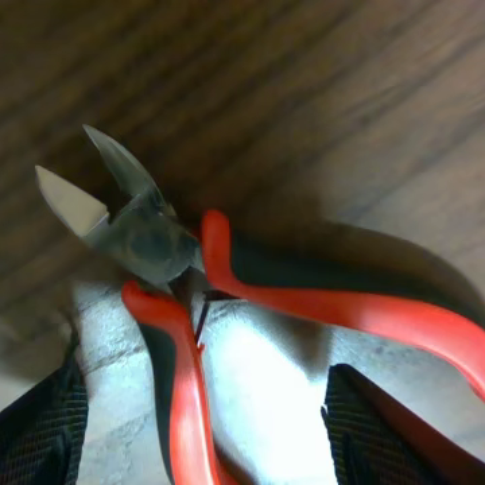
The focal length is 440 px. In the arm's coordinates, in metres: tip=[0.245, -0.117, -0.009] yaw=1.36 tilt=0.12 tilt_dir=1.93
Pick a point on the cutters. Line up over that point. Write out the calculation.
Cutters: pixel (139, 236)
Where the gripper would land: (202, 401)
Error right in the picture: about -0.012 m
Error up in the picture: about 0.039 m
Picture right, in the arm's axes = (cos(yaw), sin(yaw)) = (cos(1.36), sin(1.36)) = (0.209, 0.978)
Picture up, in the arm's axes = (-sin(yaw), cos(yaw)) = (-0.978, 0.209)
Move = error right * picture right + error up * picture up = -0.012 * (0.209, 0.978) + 0.039 * (-0.978, 0.209) = (-0.041, -0.004) m
Goal = tip + move = (0.245, -0.117) + (-0.041, -0.004) = (0.204, -0.121) m
Length of the move = sqrt((-0.041)^2 + (-0.004)^2) = 0.041 m
Lined up before the move (within 0.02 m)? 0.041 >= 0.02, so no
